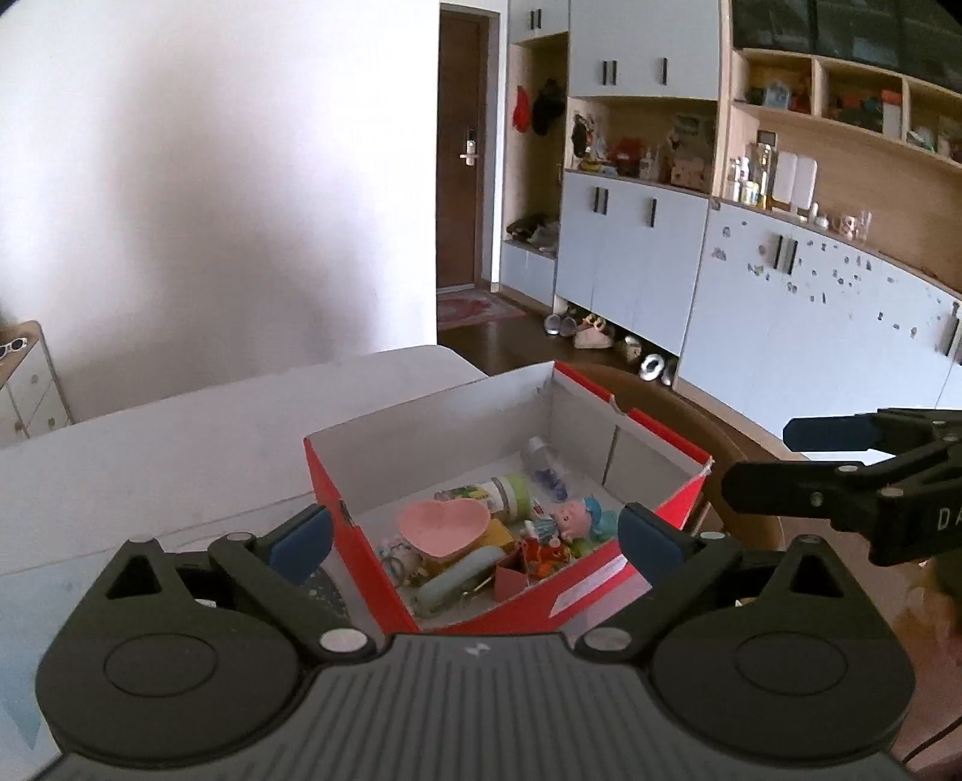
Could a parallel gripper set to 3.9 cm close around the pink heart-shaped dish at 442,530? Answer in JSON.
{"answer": false}

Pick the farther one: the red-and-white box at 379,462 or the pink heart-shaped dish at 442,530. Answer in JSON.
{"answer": "red-and-white box"}

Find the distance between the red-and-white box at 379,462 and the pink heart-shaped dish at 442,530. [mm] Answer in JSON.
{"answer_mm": 100}

